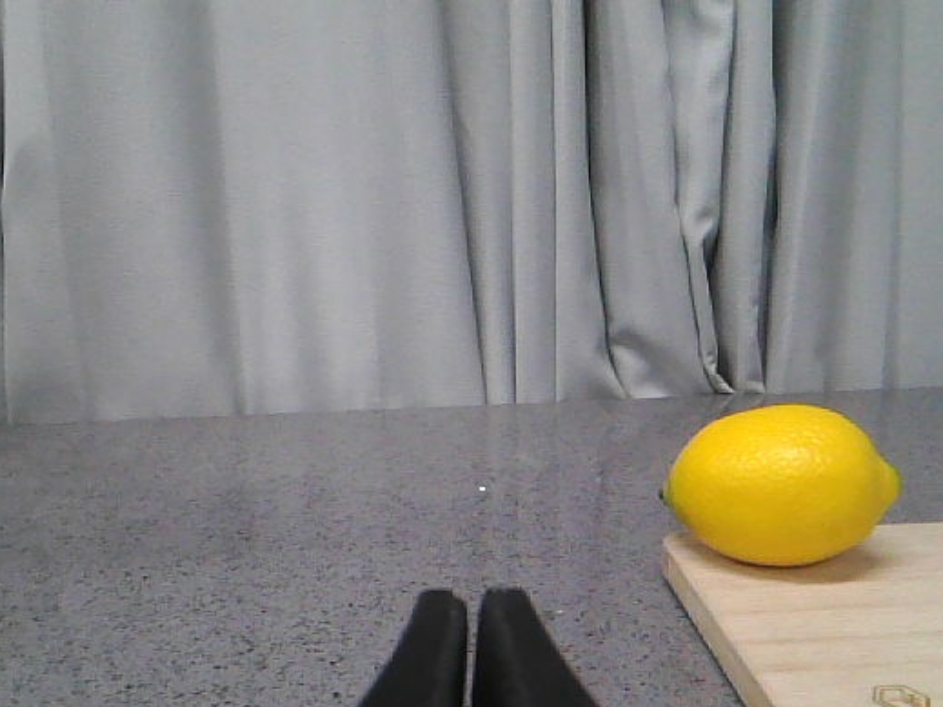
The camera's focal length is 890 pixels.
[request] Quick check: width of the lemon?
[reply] About 75 mm
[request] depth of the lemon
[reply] About 351 mm
